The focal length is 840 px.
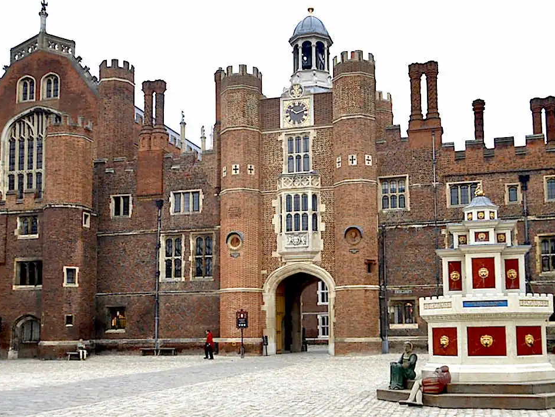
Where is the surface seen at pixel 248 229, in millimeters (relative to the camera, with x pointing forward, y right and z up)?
(38473, -1318, -942)

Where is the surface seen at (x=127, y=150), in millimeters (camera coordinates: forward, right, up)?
(44938, -8001, 3108)

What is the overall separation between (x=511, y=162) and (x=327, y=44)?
14.2 m

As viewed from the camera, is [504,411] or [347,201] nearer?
[504,411]

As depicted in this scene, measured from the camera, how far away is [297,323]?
42.1 metres

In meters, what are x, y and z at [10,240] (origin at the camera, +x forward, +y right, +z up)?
(41.30, -13.08, -1.55)

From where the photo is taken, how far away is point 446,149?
3742 centimetres

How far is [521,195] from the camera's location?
119 feet

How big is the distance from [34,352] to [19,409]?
981 inches

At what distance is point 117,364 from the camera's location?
32650mm

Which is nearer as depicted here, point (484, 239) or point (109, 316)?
point (484, 239)

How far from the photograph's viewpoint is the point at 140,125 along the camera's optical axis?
5040cm

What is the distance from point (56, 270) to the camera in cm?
3911

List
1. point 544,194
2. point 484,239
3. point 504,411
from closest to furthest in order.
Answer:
1. point 504,411
2. point 484,239
3. point 544,194

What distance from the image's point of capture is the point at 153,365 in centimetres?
3159

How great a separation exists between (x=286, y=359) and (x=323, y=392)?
1533cm

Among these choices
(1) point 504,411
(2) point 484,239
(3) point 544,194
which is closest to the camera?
(1) point 504,411

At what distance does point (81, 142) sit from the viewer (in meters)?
40.4

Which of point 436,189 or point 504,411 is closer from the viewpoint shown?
point 504,411

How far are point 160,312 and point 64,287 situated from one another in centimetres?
471

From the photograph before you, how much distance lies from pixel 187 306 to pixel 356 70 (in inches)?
540

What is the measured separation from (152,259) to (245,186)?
20.7 ft

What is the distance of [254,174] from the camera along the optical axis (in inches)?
1537
